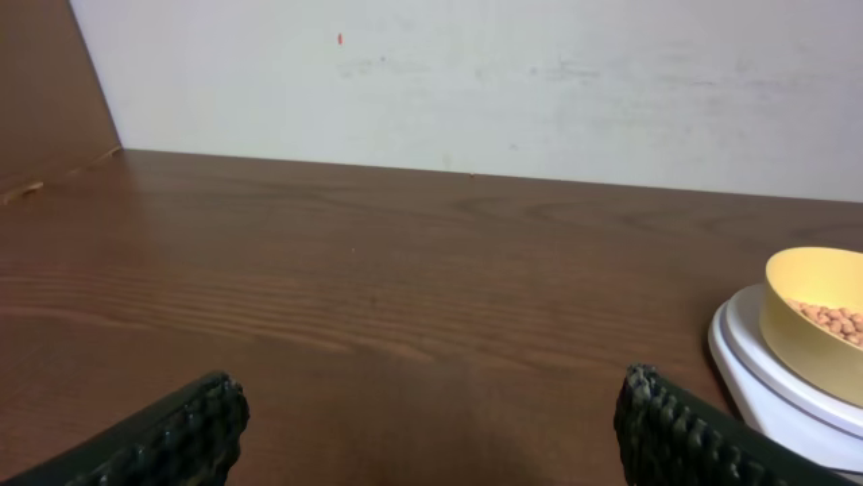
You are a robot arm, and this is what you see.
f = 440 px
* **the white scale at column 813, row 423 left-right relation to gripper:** right
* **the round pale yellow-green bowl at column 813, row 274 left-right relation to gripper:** right
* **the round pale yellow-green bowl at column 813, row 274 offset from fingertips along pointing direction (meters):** 0.197
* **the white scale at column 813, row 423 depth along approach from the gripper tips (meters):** 0.114
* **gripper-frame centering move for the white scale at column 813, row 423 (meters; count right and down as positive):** 0.224, 0.136
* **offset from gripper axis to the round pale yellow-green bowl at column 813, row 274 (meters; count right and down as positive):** 0.269, 0.083
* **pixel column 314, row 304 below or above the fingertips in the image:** above
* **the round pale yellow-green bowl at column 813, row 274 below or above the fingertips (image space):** above
